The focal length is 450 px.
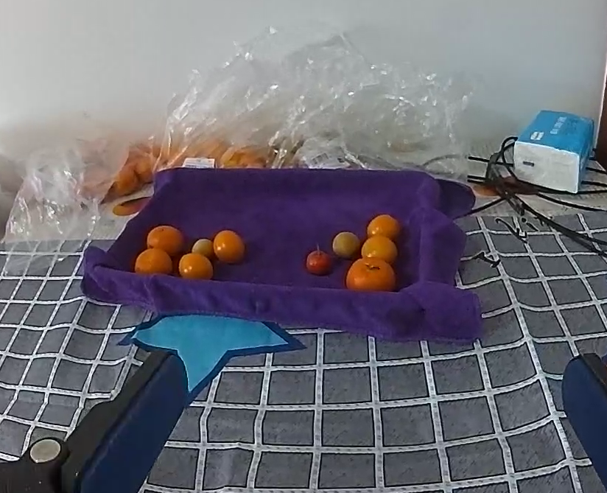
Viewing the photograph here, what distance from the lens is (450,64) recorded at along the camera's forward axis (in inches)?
23.39

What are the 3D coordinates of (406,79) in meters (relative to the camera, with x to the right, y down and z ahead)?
(0.124, -0.207, 0.525)

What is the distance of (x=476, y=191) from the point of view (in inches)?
21.09

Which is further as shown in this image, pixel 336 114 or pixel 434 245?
pixel 336 114

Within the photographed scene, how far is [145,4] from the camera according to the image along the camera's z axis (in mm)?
580

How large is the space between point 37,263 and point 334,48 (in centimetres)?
48.7

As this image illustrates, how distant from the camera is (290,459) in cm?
28.9

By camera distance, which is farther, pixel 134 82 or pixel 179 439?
pixel 134 82

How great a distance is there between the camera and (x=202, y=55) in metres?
0.621

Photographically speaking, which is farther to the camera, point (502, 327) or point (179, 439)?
point (502, 327)

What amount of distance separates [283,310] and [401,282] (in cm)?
11.0

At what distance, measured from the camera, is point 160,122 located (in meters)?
0.629

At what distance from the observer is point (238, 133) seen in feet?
2.046

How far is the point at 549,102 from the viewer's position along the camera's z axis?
605mm

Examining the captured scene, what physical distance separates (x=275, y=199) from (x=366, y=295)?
0.228m

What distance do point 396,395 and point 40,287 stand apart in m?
0.421

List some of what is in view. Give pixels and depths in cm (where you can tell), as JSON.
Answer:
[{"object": "tray crumpled clear plastic bags", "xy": [322, 93]}, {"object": "purple towel tray", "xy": [285, 299], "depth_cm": 38.4}, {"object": "small red fruit", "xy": [318, 261], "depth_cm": 43.1}, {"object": "blue-and-white tissue pack", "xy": [554, 148], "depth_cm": 48.3}]

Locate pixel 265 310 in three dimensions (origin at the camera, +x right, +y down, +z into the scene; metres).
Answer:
(-0.034, 0.056, 0.396)
